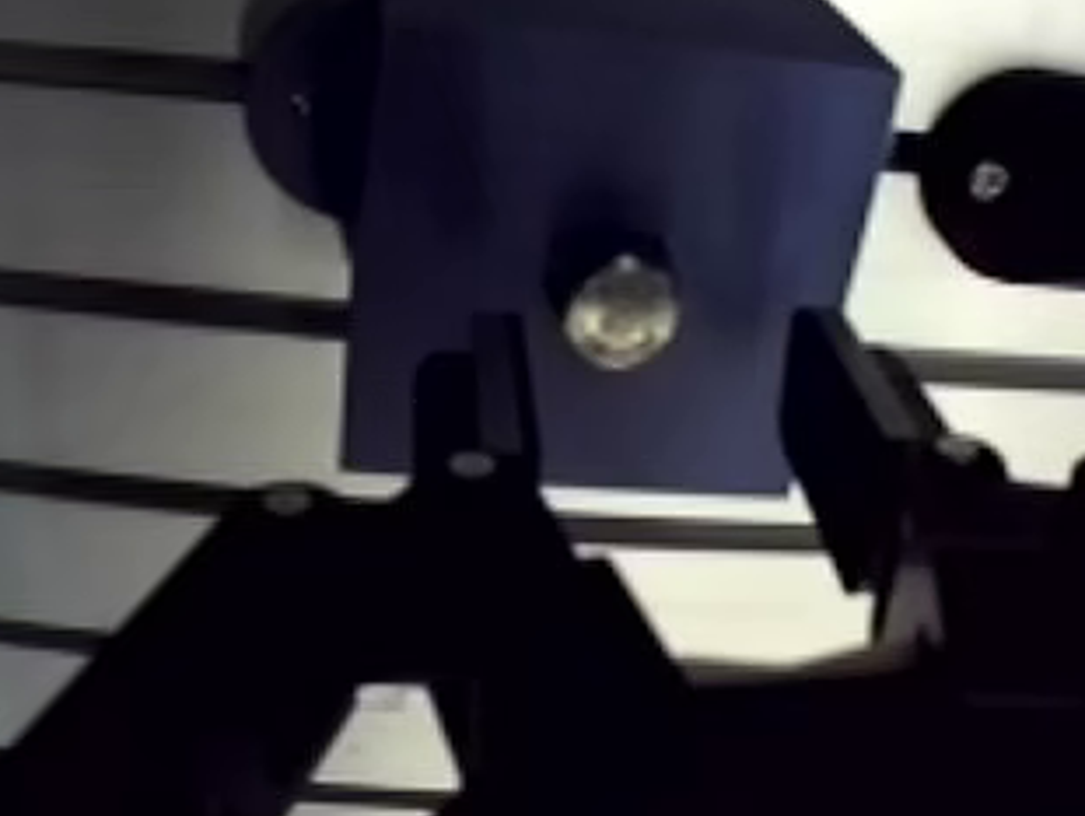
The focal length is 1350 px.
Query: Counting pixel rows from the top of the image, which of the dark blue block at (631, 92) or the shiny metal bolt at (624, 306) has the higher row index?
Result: the shiny metal bolt
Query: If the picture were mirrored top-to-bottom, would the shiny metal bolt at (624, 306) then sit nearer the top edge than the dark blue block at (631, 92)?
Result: yes
